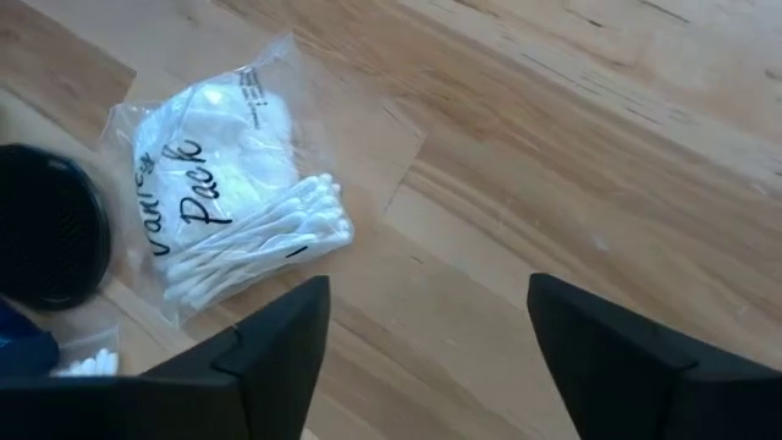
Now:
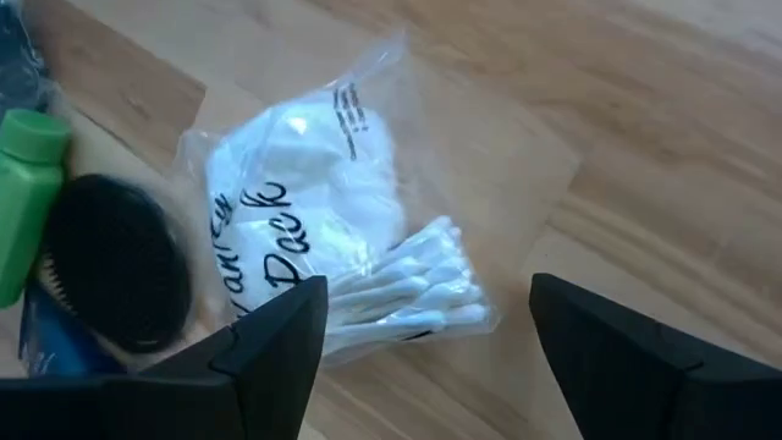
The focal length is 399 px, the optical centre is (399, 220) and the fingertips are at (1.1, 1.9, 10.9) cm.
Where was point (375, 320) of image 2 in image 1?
[266, 247]
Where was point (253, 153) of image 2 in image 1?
[175, 120]
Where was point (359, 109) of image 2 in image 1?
[259, 87]
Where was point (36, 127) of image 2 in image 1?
out of view
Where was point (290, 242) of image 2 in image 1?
[203, 190]
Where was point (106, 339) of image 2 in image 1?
[12, 299]
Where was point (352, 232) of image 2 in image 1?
[255, 183]
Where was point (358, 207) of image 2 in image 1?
[260, 163]
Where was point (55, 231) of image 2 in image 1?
out of view
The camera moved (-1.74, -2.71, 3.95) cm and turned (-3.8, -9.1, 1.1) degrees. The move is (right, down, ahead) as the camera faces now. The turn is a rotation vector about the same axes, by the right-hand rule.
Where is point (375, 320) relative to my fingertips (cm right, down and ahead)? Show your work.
In image 1: (266, 247)
Lens distortion: small
With the camera's turn undone = (266, 247) rotated by (3.8, 9.1, -1.1) degrees = (334, 222)
Parallax in y = 222 - 320 = -98 px
Pixels from centre = 222 - 220 = 2 px
Depth = (focal length × move down - pixels from centre × move ahead) / parallax = (399 × (-2.71) - 2 × 3.95) / (-98) = (-1081.29 - 7.9) / (-98) = -1089.19 / (-98) = 11.1 cm
Right of the camera = (x - centre x) × depth / focal length = (375 - 399) × 11.1 / 399 = -0.7 cm
Down from the camera = (y - centre y) × depth / focal length = (320 - 220) × 11.1 / 399 = 2.8 cm
From the fingertips = (right, down, depth) - fingertips = (-0.7, 2.8, 11.1) - (1.1, 1.9, 10.9) = (-1.8, 0.9, 0.2) cm
Is that point where the fingertips would close? yes
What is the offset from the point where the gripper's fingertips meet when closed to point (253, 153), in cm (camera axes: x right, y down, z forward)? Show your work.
In image 1: (175, 120)
Lens distortion: small
With the camera's turn undone = (175, 120) rotated by (3.8, 9.1, -1.1) degrees = (247, 103)
Parallax in y = 103 - 153 = -50 px
Pixels from centre = 103 - 220 = -117 px
Depth = (focal length × move down - pixels from centre × move ahead) / parallax = (399 × (-2.71) - (-117) × 3.95) / (-50) = (-1081.29 - (-462.15)) / (-50) = -619.14 / (-50) = 12.4 cm
Right of the camera = (x - centre x) × depth / focal length = (253 - 399) × 12.4 / 399 = -4.5 cm
Down from the camera = (y - centre y) × depth / focal length = (153 - 220) × 12.4 / 399 = -2.1 cm
From the fingertips = (right, down, depth) - fingertips = (-4.5, -2.1, 12.4) - (1.1, 1.9, 10.9) = (-5.6, -4.0, 1.5) cm
Is that point where the fingertips would close? no
